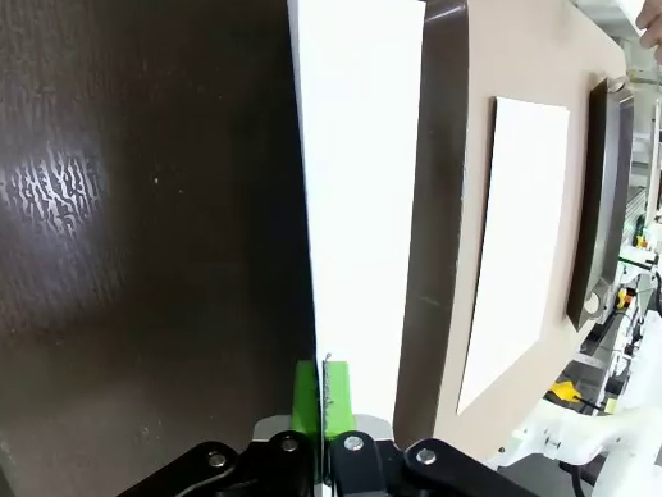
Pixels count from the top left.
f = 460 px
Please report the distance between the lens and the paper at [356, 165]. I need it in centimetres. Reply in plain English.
About 22.3 cm from the camera.

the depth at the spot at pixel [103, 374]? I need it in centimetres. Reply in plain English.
Somewhere near 16.1 cm.

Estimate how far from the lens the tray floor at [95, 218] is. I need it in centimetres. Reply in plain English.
That's 14.7 cm.

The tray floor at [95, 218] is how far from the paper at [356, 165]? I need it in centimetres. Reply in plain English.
My estimate is 12.5 cm.

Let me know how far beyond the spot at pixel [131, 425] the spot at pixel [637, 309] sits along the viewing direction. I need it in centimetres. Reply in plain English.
Around 193.7 cm, I think.

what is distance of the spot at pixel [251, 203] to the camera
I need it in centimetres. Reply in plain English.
19.6 cm or so.

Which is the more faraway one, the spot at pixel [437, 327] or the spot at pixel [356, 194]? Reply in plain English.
The spot at pixel [437, 327].

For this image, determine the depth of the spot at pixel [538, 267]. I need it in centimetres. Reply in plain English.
I'd estimate 50.2 cm.

